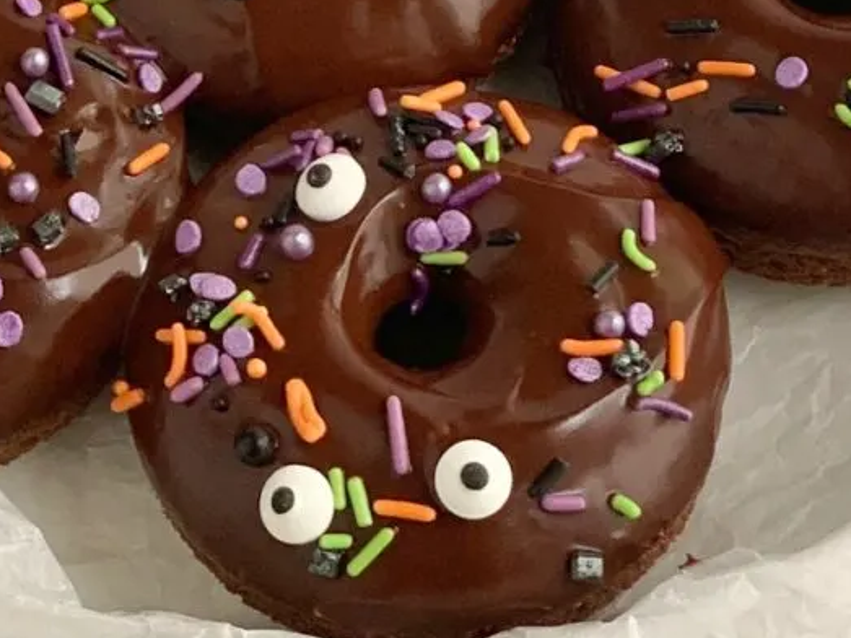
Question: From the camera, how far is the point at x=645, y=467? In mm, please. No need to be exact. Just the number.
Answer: 393

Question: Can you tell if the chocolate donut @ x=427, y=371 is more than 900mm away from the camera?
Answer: No

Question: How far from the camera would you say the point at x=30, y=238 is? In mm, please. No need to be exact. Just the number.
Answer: 407

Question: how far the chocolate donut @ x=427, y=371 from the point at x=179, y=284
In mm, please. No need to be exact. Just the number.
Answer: 36

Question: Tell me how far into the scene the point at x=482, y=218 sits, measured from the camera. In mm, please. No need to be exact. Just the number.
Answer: 409

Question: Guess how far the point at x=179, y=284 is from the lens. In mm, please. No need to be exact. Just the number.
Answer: 407

